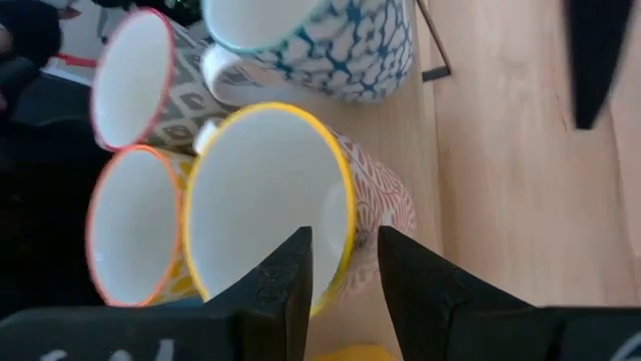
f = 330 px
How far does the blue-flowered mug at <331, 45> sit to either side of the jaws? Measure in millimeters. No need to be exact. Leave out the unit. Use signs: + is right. -5
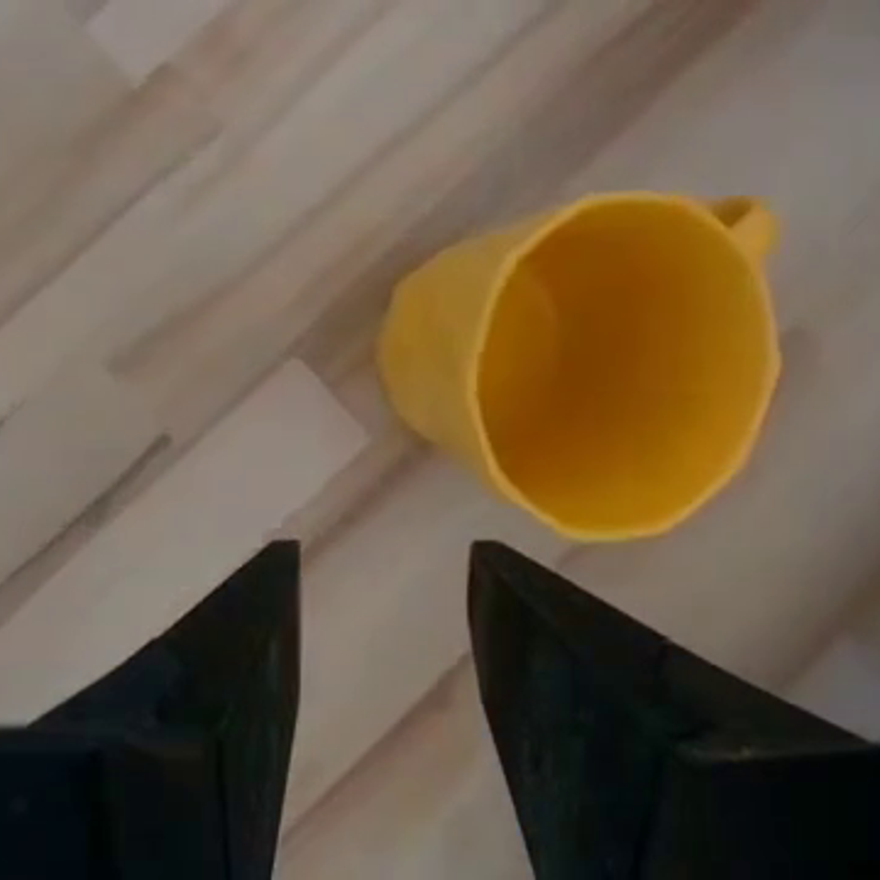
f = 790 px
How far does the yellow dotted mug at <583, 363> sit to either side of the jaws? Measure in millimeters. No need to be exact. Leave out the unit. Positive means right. 80
